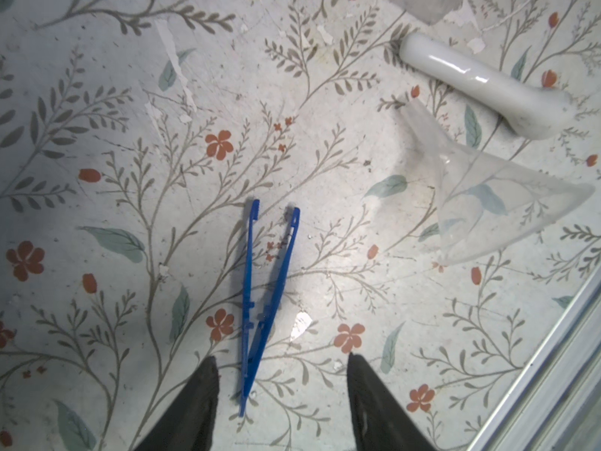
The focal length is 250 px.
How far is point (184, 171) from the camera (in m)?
0.13
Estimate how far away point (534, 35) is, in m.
0.15
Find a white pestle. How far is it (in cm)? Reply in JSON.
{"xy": [538, 111], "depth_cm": 13.2}
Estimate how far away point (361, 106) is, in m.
0.14
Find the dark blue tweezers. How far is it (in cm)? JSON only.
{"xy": [250, 362], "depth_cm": 13.9}
